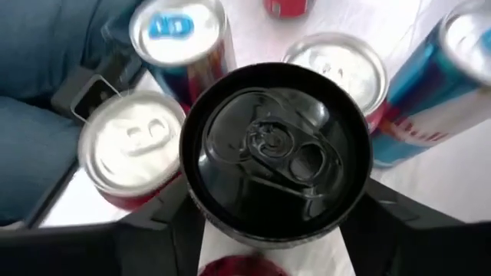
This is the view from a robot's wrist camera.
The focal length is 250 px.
Which is nearer to bumping into the bottom border of the picture: the black-topped can at 277,149 or the black can at 201,206? the black can
In a NumPy image array indexed as img[row, col] with row 0 at the top, is the row index of the black can at 201,206 larger than that of the black-topped can at 277,149? yes
To line the black can at 201,206 up horizontally with the black-topped can at 277,149 in the image, which way should it not slide, left or right? left
If a pointer landed on the black-topped can at 277,149 when it was meant for the black can at 201,206, which direction would correct it, right or left? left
